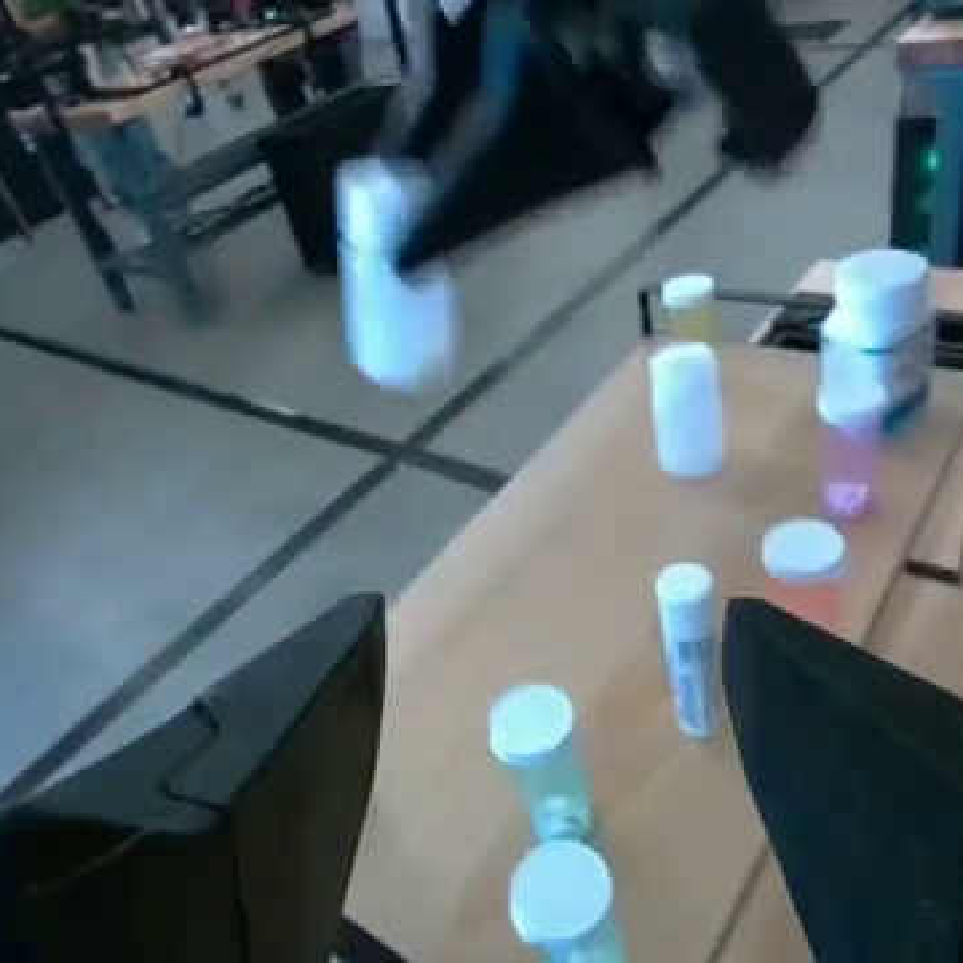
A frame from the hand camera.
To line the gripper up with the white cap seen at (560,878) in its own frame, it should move 7 millimeters to the right and 115 millimeters down.
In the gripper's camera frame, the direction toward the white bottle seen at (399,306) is up.
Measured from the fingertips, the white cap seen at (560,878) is 139 millimeters away.
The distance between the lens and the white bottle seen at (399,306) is 269 millimeters.
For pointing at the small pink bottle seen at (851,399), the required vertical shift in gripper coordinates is down.
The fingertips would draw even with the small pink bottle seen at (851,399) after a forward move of 307 millimeters.
